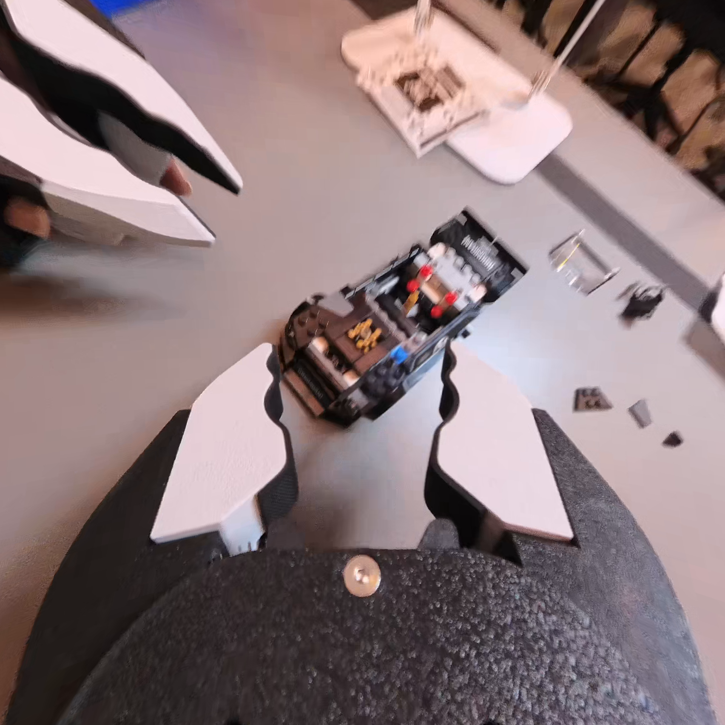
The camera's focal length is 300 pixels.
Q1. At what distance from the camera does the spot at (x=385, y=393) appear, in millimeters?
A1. ~166 mm.

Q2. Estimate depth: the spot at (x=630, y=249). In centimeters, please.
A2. ~29.0 cm.

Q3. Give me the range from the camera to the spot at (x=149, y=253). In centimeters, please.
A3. ~19.1 cm.

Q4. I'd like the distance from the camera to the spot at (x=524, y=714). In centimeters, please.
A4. ~3.7 cm.

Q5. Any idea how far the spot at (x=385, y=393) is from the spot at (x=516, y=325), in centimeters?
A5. ~13.0 cm.

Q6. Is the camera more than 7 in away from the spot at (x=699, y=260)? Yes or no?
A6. Yes.

